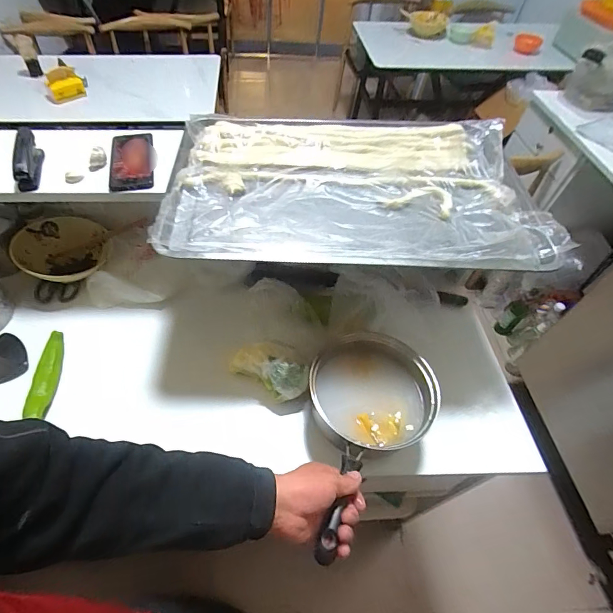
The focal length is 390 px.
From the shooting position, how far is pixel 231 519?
38.3 centimetres

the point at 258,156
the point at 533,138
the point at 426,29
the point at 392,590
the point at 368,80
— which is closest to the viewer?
the point at 258,156

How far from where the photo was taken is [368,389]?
648 mm

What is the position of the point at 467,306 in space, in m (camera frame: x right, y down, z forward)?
(0.319, 0.001, 0.822)

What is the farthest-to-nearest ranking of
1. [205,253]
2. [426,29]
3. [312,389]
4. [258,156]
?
[426,29] > [258,156] > [312,389] > [205,253]

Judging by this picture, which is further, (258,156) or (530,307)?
(530,307)

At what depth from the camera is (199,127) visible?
699 mm

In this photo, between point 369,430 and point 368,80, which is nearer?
point 369,430

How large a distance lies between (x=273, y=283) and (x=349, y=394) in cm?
25.3

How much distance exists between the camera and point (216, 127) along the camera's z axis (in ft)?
2.241

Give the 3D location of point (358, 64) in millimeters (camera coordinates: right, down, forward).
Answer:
(286, -1415, 2302)

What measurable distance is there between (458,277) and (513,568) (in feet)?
2.811

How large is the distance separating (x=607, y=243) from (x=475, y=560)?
3.663 ft

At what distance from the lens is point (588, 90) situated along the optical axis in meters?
1.322

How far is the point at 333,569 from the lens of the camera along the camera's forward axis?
114.4cm

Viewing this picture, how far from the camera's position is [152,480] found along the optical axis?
0.362 metres

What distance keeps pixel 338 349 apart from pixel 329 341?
0.020 m

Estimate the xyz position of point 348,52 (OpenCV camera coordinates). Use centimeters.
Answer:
(22.8, -148.1, 229.7)

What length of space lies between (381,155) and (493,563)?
113.7 centimetres

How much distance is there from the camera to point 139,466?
0.363 m

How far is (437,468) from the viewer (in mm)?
644

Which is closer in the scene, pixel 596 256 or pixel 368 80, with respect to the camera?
pixel 596 256

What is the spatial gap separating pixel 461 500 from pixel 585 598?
1.176 ft
